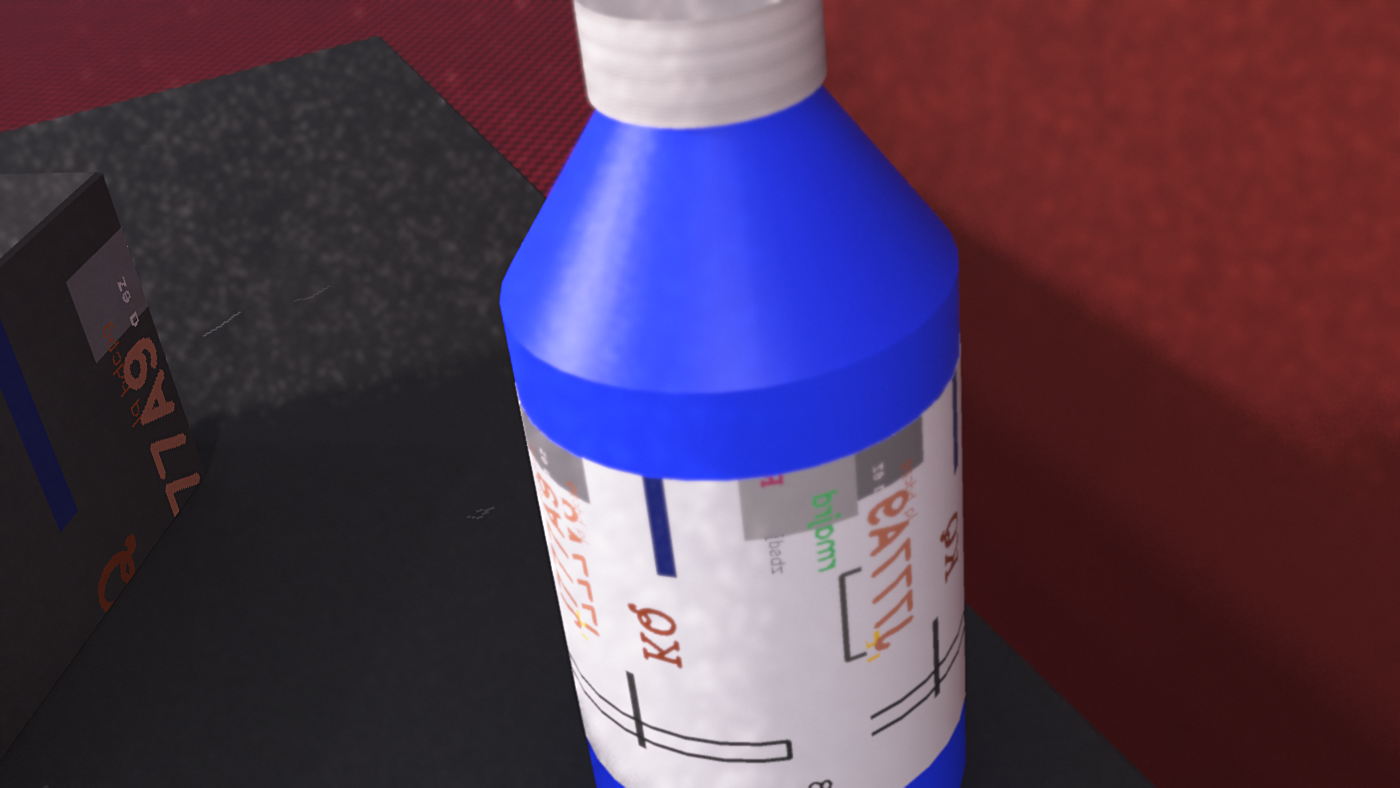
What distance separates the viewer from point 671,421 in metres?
0.187

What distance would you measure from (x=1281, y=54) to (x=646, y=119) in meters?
0.283

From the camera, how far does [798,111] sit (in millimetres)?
188

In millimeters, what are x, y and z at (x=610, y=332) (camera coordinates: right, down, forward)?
(-11, -7, 188)

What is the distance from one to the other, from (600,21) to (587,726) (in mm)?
112

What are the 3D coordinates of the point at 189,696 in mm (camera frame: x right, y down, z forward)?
(-93, 55, 284)

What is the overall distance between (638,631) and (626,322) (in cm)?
4.7

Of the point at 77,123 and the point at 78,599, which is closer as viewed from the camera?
the point at 78,599

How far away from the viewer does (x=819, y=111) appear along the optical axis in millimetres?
191

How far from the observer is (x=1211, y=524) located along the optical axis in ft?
1.661

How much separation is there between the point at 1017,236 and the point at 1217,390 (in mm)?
103

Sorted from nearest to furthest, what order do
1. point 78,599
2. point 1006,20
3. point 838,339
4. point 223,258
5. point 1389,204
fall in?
point 838,339 → point 78,599 → point 1389,204 → point 223,258 → point 1006,20

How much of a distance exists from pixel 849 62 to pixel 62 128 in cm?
29.6

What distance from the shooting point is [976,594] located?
67.8cm

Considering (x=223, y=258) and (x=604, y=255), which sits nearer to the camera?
(x=604, y=255)

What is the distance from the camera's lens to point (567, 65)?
3134 mm

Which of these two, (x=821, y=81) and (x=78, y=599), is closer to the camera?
(x=821, y=81)

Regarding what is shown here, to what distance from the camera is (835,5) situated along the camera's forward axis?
2.037ft

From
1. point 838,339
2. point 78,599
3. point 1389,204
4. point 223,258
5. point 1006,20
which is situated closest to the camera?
point 838,339

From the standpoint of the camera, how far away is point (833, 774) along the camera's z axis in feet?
0.723

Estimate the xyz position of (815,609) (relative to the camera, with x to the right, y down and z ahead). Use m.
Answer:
(0.015, 0.028, 0.203)

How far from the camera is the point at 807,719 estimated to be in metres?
0.213

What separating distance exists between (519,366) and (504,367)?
168 millimetres
